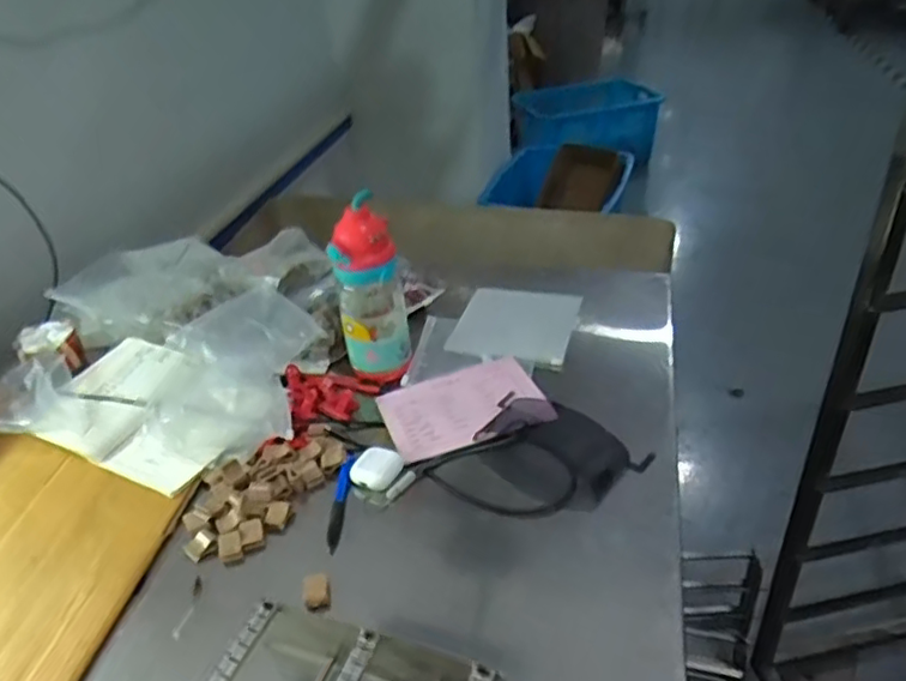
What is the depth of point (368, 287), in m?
0.771
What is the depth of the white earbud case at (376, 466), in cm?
71.4
